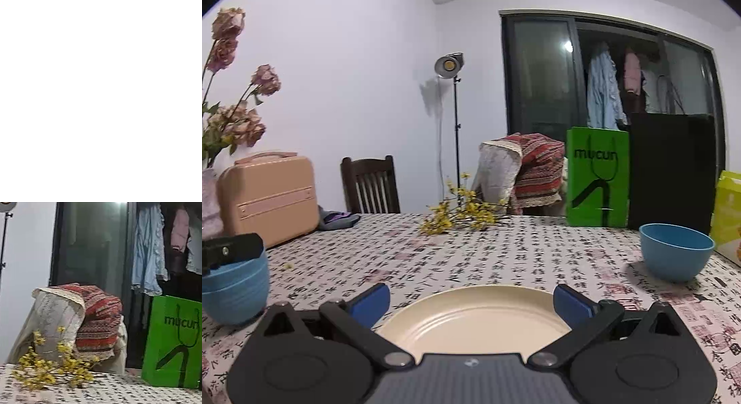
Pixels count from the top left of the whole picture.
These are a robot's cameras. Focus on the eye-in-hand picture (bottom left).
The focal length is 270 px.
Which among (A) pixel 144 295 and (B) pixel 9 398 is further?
(A) pixel 144 295

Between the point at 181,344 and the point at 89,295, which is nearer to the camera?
the point at 181,344

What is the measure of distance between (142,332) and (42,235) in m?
1.916

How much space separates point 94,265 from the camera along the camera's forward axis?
234.3 centimetres

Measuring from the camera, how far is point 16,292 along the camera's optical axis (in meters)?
1.975

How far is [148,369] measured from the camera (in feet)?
2.752

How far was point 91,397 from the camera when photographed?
61.4cm

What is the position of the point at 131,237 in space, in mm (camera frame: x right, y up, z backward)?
(292, 594, -2396)

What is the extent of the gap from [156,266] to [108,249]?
82.7cm

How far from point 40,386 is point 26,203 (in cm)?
183.9

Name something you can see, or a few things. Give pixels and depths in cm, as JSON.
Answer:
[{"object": "bench", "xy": [25, 398], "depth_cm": 52.9}]

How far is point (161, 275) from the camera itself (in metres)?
3.001

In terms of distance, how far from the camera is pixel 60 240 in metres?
2.248

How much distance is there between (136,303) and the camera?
3.165 m

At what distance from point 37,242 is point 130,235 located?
0.838 metres

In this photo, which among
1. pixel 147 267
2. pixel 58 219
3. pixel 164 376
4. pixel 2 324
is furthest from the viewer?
pixel 147 267

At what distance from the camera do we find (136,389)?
2.390ft

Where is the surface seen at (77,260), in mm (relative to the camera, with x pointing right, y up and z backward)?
(-191, 363, -2302)
